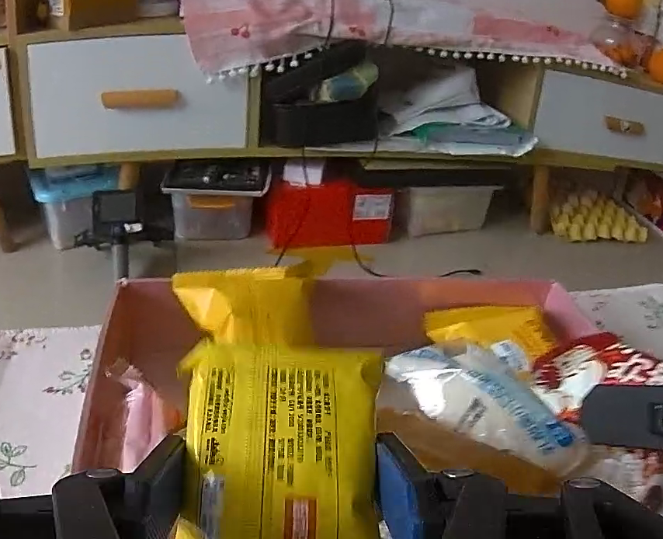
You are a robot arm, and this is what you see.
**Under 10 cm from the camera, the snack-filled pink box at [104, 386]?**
no

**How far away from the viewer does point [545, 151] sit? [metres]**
1.097 m

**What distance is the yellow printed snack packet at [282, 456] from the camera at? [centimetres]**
13.1 cm

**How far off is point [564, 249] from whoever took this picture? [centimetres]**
121.1 cm

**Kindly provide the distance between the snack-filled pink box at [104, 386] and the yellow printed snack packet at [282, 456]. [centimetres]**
12.1 cm

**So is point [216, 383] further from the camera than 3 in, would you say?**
yes

